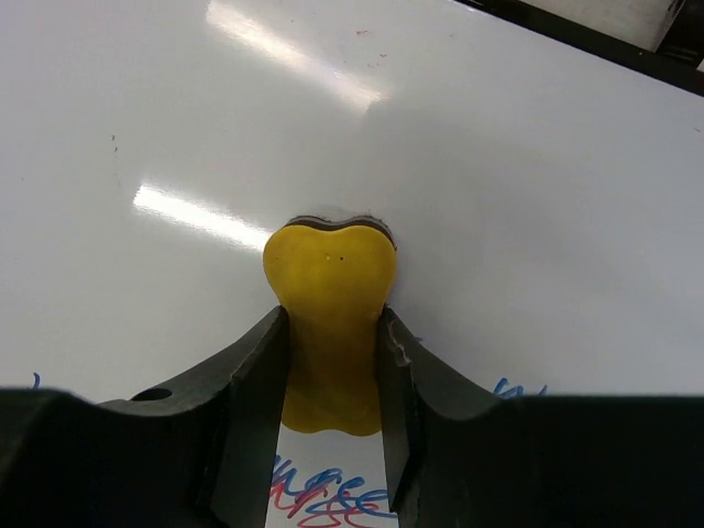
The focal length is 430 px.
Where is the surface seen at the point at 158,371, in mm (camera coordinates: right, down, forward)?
(-77, 40, 171)

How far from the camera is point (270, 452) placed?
114mm

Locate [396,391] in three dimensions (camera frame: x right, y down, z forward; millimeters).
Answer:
(9, 25, 88)

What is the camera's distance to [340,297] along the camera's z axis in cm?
12.8

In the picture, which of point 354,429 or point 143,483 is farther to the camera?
point 354,429

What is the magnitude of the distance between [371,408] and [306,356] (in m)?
0.03

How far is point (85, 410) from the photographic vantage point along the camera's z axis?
40mm

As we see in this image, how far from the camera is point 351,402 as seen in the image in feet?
0.47

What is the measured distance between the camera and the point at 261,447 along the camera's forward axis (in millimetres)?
103

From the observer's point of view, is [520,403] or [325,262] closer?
[520,403]

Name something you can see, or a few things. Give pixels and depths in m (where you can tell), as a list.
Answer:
- scribbles (330, 501)
- board (528, 198)
- yellow bone-shaped eraser (330, 330): 0.133 m

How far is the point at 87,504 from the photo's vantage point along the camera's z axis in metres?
0.04

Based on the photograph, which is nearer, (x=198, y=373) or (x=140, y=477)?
(x=140, y=477)

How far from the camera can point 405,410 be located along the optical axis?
0.240ft

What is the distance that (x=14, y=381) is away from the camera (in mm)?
175

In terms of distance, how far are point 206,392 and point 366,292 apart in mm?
61

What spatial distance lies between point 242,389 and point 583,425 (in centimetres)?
6.8

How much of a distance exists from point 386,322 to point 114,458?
0.09 meters
